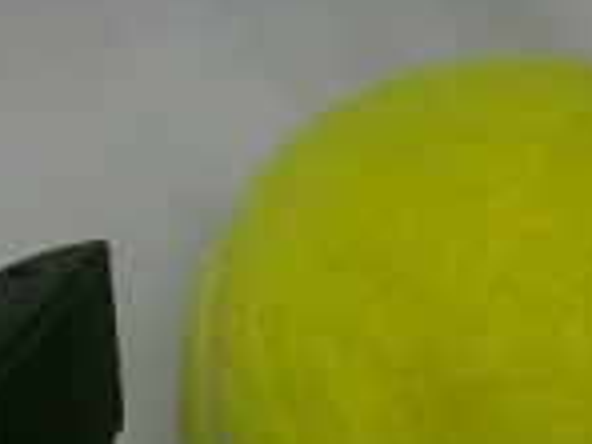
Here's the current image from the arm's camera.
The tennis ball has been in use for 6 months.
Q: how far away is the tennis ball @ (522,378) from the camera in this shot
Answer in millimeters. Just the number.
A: 59
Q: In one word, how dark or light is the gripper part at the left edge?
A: Dark
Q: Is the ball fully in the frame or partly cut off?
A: Partly cut off
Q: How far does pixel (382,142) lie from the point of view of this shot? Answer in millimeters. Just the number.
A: 72
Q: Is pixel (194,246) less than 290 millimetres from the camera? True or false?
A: true
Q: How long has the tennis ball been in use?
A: 6 months
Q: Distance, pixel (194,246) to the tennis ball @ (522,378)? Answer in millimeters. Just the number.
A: 81
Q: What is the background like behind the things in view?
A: The background is plain and grey.
